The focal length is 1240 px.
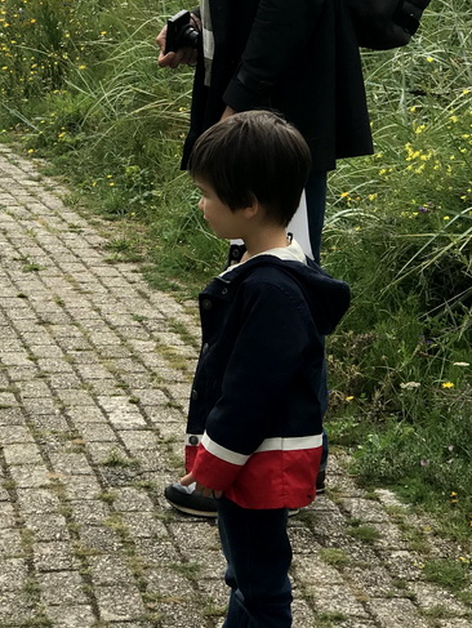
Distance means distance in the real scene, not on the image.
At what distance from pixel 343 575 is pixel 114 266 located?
2.94 m

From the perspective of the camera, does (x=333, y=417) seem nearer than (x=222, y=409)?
No

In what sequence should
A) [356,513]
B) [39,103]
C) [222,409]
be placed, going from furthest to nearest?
1. [39,103]
2. [356,513]
3. [222,409]

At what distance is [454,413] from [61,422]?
52.4 inches

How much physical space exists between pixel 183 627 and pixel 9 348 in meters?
2.03

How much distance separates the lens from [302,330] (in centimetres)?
245

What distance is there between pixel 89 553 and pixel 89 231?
3.40 metres

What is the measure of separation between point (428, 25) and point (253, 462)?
4406 mm

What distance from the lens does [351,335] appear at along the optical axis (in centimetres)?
470

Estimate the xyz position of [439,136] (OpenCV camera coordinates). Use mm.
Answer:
(848, -745, 5226)

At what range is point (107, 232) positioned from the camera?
6674 millimetres

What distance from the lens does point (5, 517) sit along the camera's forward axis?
3.67 metres

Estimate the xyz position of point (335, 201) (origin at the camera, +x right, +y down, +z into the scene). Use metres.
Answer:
(0.44, -0.50, 5.50)

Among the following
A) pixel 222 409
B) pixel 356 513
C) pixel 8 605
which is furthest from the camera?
pixel 356 513

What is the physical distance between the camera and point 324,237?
5.24 meters

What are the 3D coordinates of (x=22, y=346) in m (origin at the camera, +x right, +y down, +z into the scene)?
(-0.86, 0.13, 5.01)

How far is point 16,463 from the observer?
4.01 meters

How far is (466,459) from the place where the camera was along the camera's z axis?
4.03m

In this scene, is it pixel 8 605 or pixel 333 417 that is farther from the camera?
pixel 333 417

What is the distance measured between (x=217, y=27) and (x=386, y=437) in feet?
5.40

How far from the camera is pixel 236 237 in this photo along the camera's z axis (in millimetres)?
2560

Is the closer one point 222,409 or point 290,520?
point 222,409

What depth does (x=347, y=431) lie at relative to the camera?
171 inches
